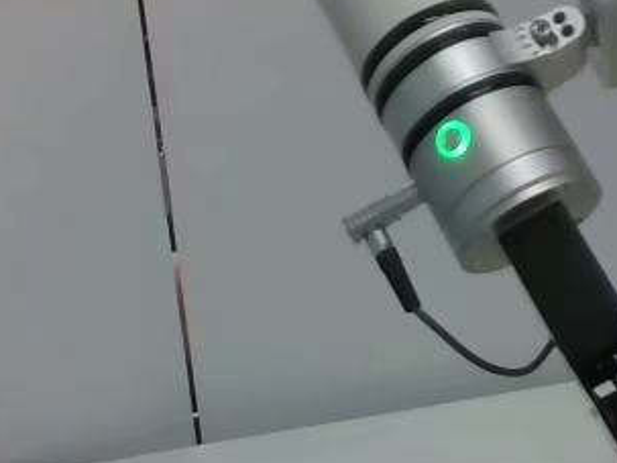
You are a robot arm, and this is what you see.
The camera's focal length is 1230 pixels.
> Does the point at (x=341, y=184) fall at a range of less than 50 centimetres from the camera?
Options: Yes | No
No
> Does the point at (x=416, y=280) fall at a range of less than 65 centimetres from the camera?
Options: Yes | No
No
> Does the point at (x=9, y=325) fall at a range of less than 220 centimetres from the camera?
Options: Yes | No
Yes
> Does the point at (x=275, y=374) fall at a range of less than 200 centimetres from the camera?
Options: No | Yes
Yes
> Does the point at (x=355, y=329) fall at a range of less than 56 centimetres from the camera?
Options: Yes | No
No
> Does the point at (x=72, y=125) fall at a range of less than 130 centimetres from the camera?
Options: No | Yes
Yes
